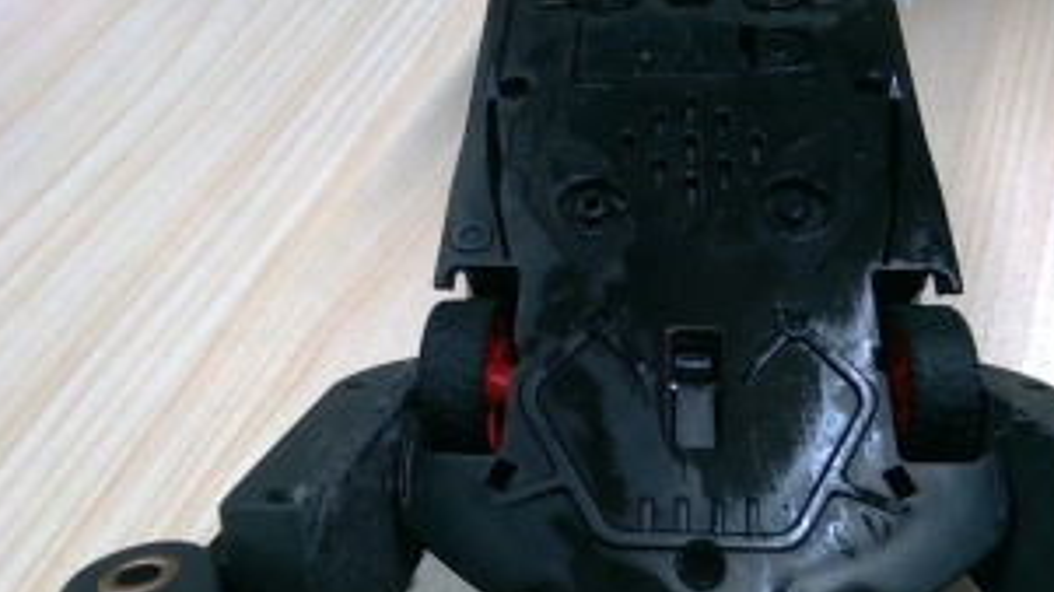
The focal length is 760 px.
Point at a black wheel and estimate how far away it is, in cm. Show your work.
Pixel: (940, 401)
Edges: (920, 306), (948, 461)
Size in pixels = sqrt((948 - 920)^2 + (461 - 306)^2) = 158 px
Actual size ≈ 1.8 cm
Depth = focal length * actual size / size in pixels = 760 * 1.8 / 158 = 8.7 cm
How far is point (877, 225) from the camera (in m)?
0.088
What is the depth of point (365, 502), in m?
0.072
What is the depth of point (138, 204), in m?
0.180
